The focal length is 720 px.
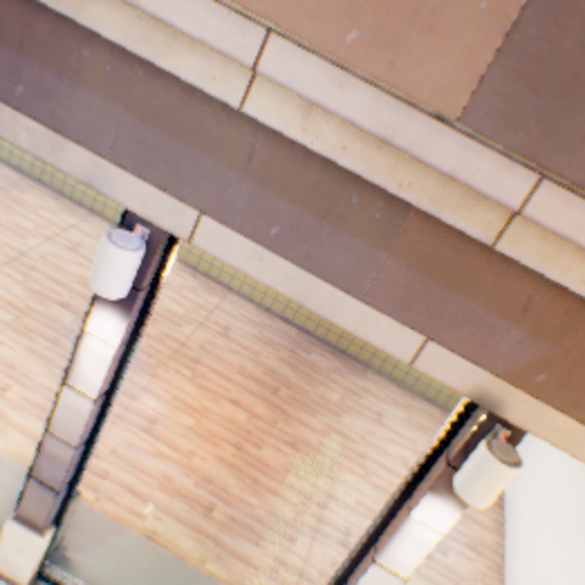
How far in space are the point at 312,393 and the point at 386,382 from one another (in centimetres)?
195

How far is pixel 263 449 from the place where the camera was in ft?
33.6

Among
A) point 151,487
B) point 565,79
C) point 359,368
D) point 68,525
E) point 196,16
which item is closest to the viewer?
point 565,79

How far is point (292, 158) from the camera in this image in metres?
4.61

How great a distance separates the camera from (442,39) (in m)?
3.94

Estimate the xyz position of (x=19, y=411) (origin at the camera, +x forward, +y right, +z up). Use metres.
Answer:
(8.82, -3.41, -1.49)

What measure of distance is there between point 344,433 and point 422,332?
687 centimetres

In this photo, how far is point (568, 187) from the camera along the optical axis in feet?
13.4

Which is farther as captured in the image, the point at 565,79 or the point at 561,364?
the point at 561,364

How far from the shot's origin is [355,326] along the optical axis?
4.93m

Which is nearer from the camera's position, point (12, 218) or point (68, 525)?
point (68, 525)

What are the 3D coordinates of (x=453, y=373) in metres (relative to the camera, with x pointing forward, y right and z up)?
(4.88, 1.09, -0.55)

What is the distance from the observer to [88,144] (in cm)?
494

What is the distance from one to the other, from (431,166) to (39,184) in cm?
1118

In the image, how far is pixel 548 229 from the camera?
13.7 feet

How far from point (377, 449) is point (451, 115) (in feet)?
26.9

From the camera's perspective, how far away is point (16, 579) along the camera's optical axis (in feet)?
22.5

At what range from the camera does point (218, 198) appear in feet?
15.9

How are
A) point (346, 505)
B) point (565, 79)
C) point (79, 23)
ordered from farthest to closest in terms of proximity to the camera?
point (346, 505)
point (79, 23)
point (565, 79)

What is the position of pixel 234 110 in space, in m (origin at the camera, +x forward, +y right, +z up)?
(4.60, -0.38, 1.15)

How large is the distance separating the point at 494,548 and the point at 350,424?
2823 mm

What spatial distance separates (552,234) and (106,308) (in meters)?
3.22

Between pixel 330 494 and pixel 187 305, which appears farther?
pixel 187 305
